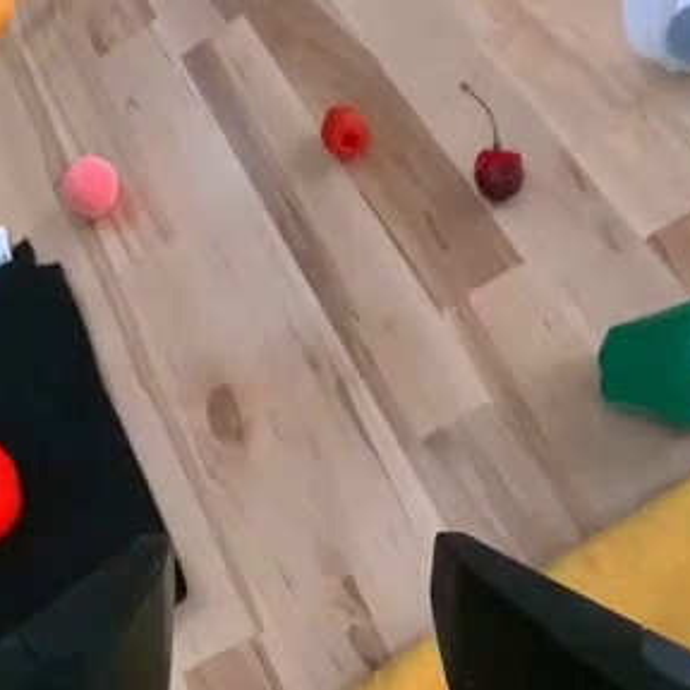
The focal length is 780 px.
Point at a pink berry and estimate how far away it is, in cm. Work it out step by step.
Pixel: (87, 185)
Edge pixels: (91, 154), (91, 221)
Apparent size = 221 - 154 = 67 px
Actual size ≈ 3.6 cm
Distance = focal length * actual size / apparent size = 780 * 3.6 / 67 = 41.9 cm
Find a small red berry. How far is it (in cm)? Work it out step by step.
Pixel: (346, 132)
Edge pixels: (332, 106), (359, 159)
Apparent size = sqrt((359 - 332)^2 + (159 - 106)^2) = 59 px
Actual size ≈ 2.9 cm
Distance = focal length * actual size / apparent size = 780 * 2.9 / 59 = 38.3 cm
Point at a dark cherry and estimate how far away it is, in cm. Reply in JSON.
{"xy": [497, 171], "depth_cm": 34.9}
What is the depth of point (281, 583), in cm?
34.2
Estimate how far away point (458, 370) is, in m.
0.342
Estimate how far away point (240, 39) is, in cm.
44.4
